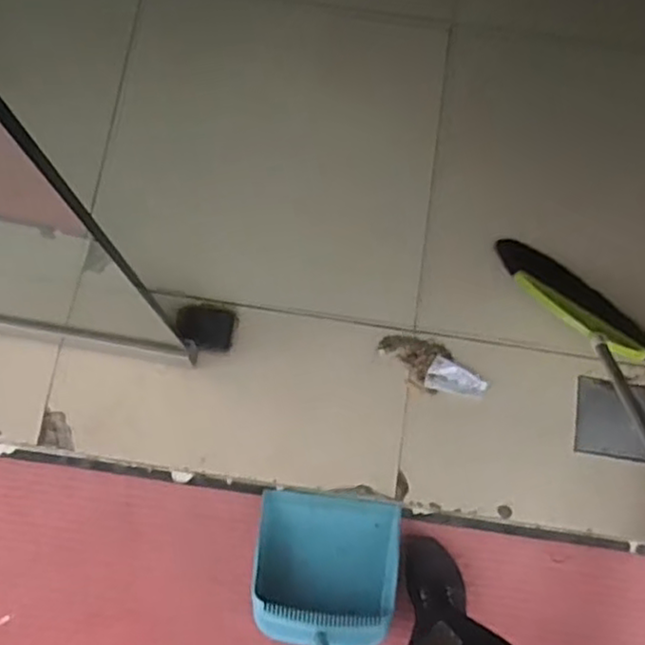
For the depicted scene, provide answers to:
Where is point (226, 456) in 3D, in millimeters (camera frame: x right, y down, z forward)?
(-162, 226, 1181)

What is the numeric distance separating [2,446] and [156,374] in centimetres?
30.6

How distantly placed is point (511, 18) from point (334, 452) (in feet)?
2.93

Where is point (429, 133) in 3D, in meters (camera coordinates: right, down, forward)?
(0.206, -0.362, 1.338)

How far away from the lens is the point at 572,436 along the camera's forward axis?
47.41 inches

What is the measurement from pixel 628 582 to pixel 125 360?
92.3cm

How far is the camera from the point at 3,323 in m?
1.15

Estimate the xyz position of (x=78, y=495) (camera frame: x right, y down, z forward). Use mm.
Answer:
(-419, 297, 1201)

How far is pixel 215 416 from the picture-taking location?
1186 mm

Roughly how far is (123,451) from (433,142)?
2.616 ft

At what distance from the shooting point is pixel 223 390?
3.900ft

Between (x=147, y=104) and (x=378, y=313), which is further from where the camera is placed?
(x=147, y=104)

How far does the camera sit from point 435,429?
119.8 centimetres

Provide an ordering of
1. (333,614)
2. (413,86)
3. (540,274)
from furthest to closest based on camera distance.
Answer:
(413,86)
(540,274)
(333,614)

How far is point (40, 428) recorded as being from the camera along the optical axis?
1167 millimetres

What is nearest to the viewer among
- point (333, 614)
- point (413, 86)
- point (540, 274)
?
point (333, 614)

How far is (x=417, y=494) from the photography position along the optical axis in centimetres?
118.1

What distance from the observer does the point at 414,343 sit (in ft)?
4.02

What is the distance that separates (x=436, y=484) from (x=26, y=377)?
711 mm

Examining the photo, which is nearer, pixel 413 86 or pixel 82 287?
pixel 82 287

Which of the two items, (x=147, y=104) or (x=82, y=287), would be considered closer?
(x=82, y=287)

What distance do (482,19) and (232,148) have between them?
0.55m

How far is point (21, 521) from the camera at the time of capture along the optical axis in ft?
3.87
